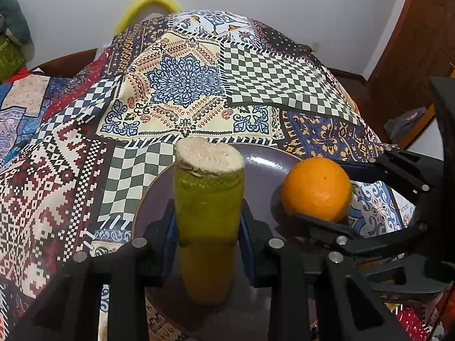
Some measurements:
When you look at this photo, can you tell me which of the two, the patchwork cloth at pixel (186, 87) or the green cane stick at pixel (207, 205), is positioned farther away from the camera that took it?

The patchwork cloth

